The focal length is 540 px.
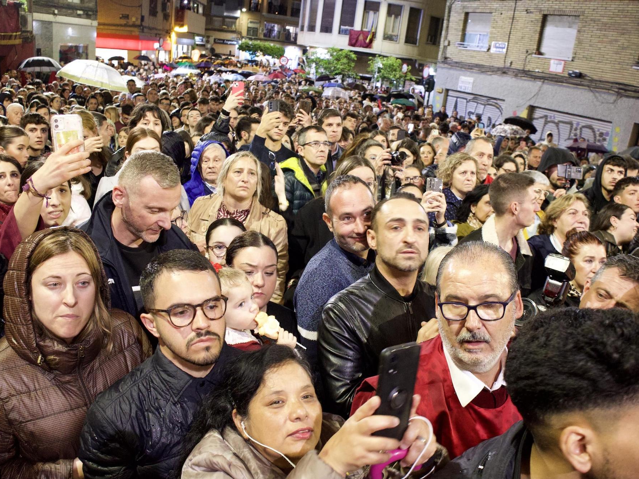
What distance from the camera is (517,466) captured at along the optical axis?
1.52m

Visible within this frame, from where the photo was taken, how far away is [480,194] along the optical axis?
5.36 meters

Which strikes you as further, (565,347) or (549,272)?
(549,272)

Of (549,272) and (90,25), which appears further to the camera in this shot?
(90,25)

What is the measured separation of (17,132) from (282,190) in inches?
94.4

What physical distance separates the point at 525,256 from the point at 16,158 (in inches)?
172

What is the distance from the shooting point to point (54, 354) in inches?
87.2

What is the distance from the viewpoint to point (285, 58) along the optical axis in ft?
105

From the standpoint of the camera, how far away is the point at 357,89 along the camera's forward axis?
26.0 meters

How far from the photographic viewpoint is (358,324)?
2513 millimetres

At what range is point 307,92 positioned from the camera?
768 inches

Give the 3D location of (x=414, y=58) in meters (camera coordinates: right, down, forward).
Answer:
(7.30, -13.94, 41.85)

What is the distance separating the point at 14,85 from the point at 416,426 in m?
15.3

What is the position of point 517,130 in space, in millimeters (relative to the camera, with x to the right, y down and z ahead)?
(5209, -2872, 14423)

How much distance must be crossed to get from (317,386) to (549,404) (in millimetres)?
1392

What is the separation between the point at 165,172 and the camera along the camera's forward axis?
312 centimetres

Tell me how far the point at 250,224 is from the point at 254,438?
2617 mm

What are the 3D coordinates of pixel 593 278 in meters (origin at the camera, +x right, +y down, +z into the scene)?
(1.60, 0.23, 3.20)

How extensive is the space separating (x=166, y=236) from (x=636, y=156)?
11.2 metres

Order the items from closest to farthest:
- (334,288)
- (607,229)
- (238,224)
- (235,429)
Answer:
(235,429)
(334,288)
(238,224)
(607,229)

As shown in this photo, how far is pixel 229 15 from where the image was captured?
2856 inches

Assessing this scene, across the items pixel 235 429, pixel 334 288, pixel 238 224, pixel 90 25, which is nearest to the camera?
pixel 235 429
